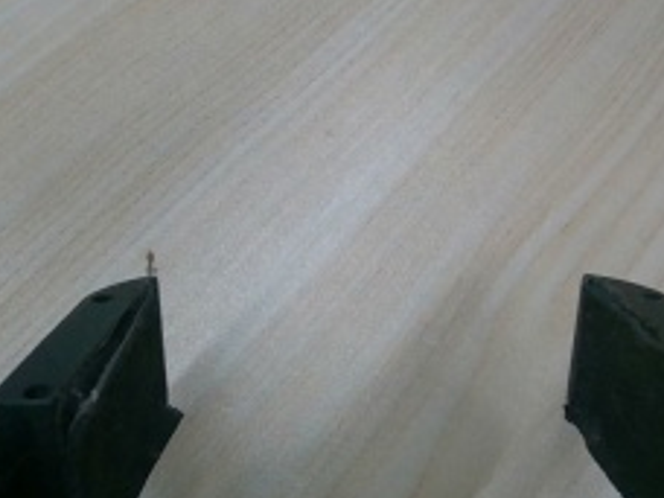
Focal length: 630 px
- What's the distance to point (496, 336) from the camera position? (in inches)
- around 4.9 in
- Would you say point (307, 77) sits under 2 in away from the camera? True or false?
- false
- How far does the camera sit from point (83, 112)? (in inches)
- around 5.5 in
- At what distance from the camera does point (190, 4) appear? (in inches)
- around 6.1 in
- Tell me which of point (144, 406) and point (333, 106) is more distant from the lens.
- point (333, 106)
